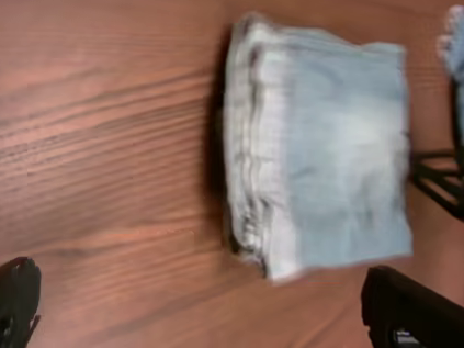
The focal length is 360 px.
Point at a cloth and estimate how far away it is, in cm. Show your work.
Pixel: (316, 127)
Opposite edges: (312, 30), (319, 266)
Apparent size = sqrt((319 - 312)^2 + (266 - 30)^2) = 236 px
Real size: about 22.0 cm
Distance = focal length * real size / apparent size = 360 * 22.0 / 236 = 33.6 cm
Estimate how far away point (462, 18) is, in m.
0.616
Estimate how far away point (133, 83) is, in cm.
28.1
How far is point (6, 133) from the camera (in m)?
0.232
